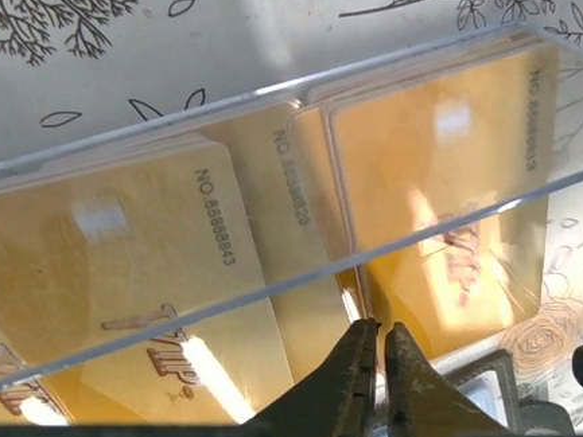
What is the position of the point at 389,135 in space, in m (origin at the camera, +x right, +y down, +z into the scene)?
(0.023, -0.019, 0.134)

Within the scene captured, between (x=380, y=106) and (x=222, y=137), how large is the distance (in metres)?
0.04

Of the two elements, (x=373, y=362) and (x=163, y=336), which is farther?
(x=163, y=336)

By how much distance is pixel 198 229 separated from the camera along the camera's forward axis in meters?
0.13

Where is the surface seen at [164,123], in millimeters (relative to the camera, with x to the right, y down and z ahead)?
(-26, -20, 129)

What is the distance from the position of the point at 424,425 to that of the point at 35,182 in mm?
92

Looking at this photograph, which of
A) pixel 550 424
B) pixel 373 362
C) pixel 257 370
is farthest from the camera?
pixel 550 424

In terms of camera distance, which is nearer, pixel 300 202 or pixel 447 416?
pixel 447 416

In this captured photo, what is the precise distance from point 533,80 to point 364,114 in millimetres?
45

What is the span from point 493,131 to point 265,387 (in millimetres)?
90

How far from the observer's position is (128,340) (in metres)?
0.14

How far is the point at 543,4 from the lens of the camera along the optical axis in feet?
0.43

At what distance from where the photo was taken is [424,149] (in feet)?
0.44

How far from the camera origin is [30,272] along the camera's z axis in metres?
0.13

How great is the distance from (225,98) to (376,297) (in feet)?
0.21

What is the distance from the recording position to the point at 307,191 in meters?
0.13

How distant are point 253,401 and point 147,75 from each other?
88mm

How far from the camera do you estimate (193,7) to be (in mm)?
118

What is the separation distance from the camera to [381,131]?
0.13 metres

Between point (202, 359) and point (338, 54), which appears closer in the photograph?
point (338, 54)

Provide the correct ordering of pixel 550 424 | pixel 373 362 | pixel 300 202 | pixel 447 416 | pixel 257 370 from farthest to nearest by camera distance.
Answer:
1. pixel 550 424
2. pixel 257 370
3. pixel 300 202
4. pixel 373 362
5. pixel 447 416

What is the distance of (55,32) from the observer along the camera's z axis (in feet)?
0.38

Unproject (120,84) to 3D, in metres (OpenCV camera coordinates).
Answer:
(-0.033, -0.026, 0.123)
